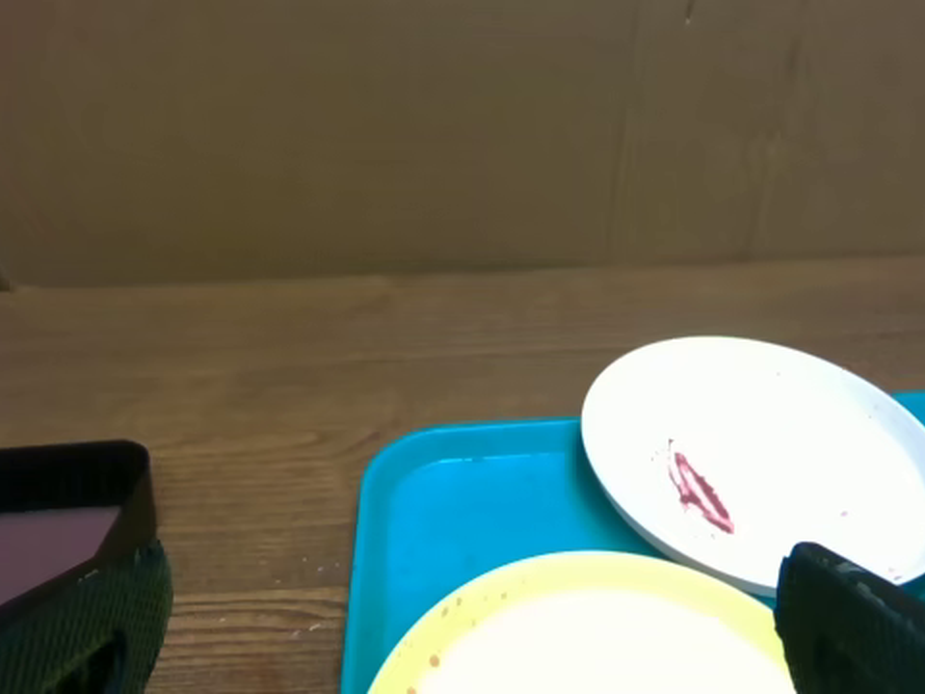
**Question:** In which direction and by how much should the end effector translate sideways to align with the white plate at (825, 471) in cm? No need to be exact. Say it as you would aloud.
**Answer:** Right nineteen centimetres

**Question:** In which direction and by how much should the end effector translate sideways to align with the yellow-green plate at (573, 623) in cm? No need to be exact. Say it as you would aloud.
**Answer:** Right four centimetres

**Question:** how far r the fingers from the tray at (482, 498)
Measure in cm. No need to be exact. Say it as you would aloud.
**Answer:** Twenty-five centimetres

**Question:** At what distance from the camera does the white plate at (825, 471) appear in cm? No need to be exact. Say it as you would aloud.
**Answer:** Thirty-four centimetres

